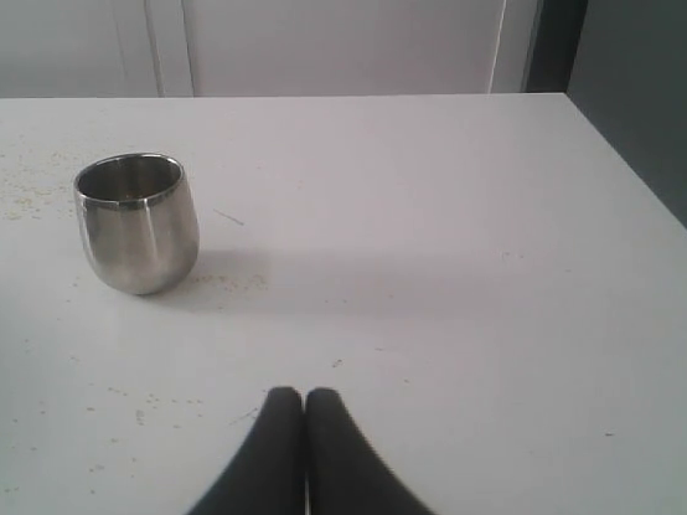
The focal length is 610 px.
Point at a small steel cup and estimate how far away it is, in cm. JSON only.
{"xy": [137, 225], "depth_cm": 36.2}
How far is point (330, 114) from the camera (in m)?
0.641
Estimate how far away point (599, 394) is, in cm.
33.0
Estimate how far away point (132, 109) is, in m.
0.666
